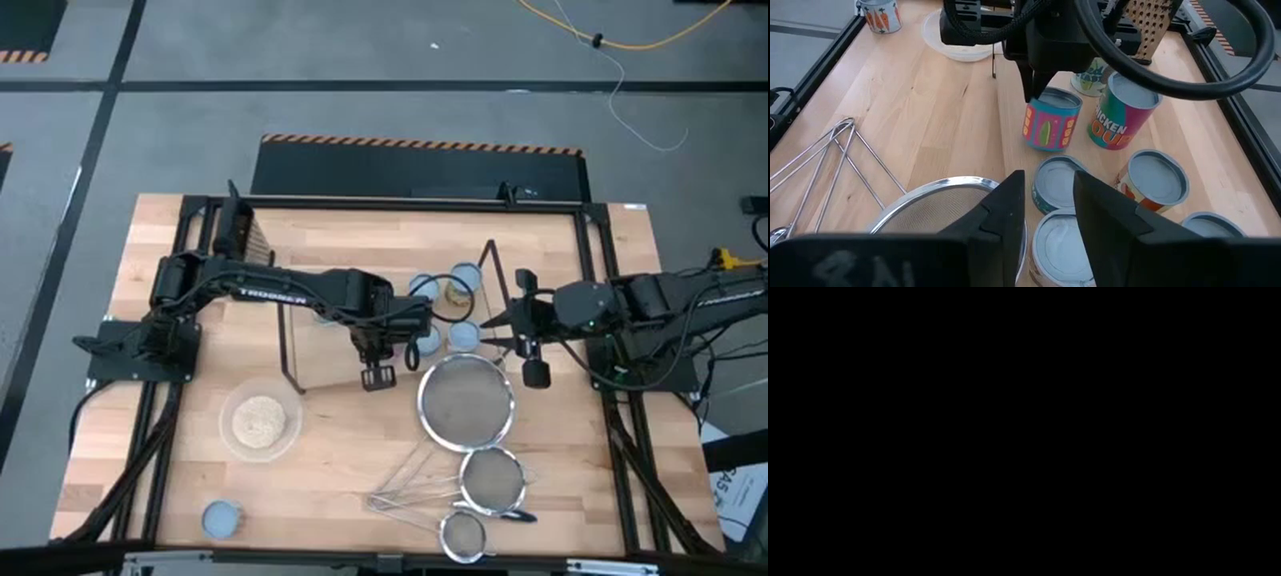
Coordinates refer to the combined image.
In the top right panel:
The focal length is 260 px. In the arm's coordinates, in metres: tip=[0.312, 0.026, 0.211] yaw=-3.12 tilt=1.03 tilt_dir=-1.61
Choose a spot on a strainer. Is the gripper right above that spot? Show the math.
Strainer: at (942, 209)
Spot straight below the gripper: (1014, 285)
Offset right in the image ~ -0.088 m
Offset up in the image ~ 0.075 m
Image right, in the arm's axes = (cos(yaw), sin(yaw)) = (cos(-3.12), sin(-3.12)) = (-1.000, -0.022)
Image up, in the arm's axes = (-sin(yaw), cos(yaw)) = (0.022, -1.000)
Move = offset right * image right + offset up * image up = -0.088 * (-1.000, -0.022) + 0.075 * (0.022, -1.000) = (0.090, -0.073) m
Target = tip + move = (0.312, 0.026) + (0.090, -0.073) = (0.402, -0.047) m
Length of the move = sqrt(0.090**2 + (-0.073)**2) = 0.116 m
Lined up (within 0.02 m)? 0.116 >= 0.02, so no
